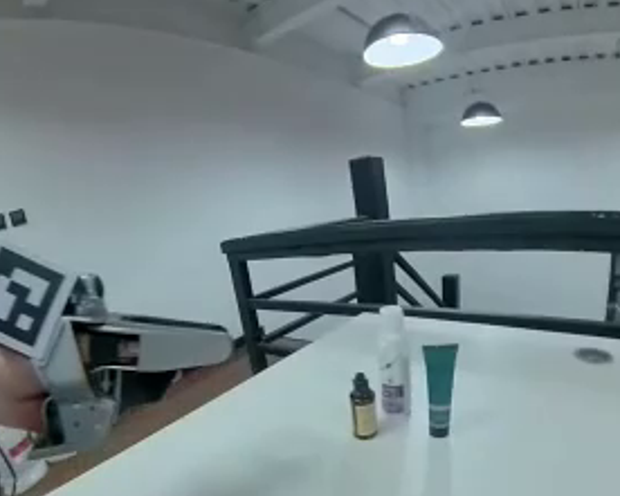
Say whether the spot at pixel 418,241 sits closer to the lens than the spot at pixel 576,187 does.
Yes

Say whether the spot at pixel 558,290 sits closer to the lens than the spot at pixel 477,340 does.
No

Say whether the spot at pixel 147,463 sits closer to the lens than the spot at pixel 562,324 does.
Yes

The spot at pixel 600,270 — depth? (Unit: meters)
Approx. 4.209 metres

